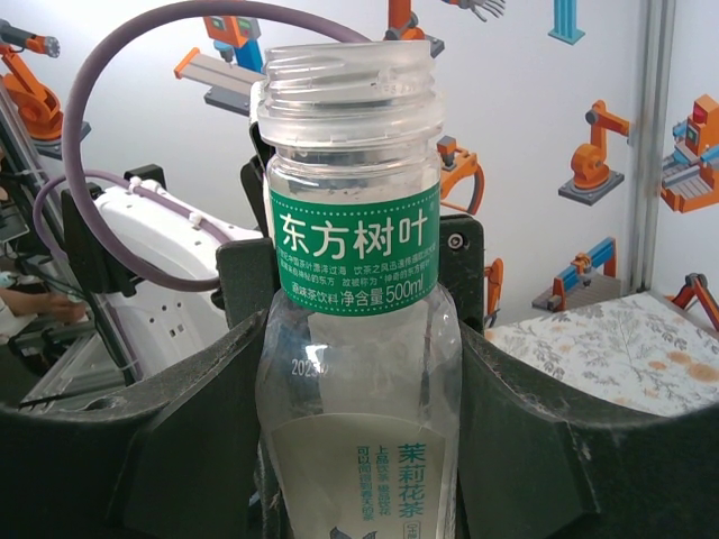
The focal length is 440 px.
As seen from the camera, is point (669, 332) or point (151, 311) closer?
point (151, 311)

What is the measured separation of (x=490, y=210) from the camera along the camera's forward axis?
0.82 meters

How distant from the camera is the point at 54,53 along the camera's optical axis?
0.65m

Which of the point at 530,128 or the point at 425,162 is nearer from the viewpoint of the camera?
the point at 425,162

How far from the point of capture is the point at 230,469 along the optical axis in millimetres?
102

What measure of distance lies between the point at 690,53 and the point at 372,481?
2.774 ft

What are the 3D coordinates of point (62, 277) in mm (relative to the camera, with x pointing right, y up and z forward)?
(-510, -17, 745)

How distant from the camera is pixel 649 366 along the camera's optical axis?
67.1 centimetres

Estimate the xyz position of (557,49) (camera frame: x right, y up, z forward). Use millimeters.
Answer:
(321, 357, 717)

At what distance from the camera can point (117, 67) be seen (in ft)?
2.19

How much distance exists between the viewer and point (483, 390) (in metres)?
0.10

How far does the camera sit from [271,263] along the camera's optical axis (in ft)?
0.56

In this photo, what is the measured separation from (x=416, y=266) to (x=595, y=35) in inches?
31.81

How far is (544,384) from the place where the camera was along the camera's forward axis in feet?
0.29

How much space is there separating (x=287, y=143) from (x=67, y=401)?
3.503 ft

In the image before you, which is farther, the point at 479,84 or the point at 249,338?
the point at 479,84

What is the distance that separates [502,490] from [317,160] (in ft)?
0.25
